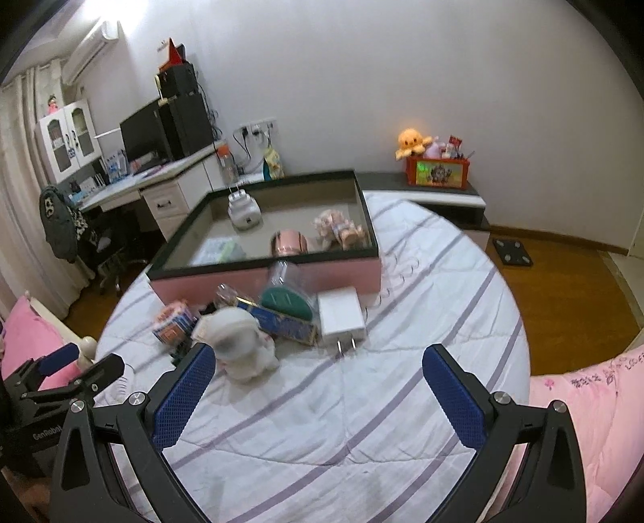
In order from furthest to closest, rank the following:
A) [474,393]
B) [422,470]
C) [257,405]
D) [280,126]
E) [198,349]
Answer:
[280,126] > [257,405] > [422,470] > [198,349] > [474,393]

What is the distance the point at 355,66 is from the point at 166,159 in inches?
48.55

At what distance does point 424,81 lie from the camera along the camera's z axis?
0.918 meters

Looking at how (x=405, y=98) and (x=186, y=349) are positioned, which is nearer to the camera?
(x=186, y=349)

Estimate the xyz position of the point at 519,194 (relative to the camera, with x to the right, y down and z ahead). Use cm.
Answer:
(132.7, -53.7, 116.6)

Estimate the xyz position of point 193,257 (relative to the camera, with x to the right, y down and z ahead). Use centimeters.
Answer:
(-19.9, -3.0, 36.4)

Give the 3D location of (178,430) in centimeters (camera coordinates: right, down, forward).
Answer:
(-4.9, 5.5, 6.5)

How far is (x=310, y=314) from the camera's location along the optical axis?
0.228m

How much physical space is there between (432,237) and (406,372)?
0.661 feet

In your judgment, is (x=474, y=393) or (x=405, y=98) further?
(x=405, y=98)

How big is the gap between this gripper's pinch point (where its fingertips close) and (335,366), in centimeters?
8.8

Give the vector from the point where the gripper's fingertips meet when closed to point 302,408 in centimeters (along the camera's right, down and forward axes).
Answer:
(-1.3, 7.0, 5.0)

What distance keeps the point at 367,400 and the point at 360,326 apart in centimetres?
6.5

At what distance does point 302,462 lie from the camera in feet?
0.474

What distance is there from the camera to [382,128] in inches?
45.88

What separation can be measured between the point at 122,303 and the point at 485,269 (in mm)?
526

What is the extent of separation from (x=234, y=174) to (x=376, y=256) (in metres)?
1.443

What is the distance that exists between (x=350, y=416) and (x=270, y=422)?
0.064m

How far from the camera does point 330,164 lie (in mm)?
1375

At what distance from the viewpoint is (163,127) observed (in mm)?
992

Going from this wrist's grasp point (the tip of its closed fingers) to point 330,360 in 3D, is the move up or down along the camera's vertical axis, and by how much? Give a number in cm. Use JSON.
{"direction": "down", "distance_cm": 3.8}

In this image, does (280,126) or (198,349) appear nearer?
(198,349)

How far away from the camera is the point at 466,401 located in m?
0.065

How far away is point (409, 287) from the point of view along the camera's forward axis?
0.257 meters

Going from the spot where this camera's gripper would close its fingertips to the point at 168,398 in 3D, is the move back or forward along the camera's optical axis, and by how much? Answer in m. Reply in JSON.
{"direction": "back", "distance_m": 0.065}

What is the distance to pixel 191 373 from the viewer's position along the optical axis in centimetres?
8.3

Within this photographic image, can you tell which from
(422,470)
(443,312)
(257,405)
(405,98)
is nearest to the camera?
(422,470)
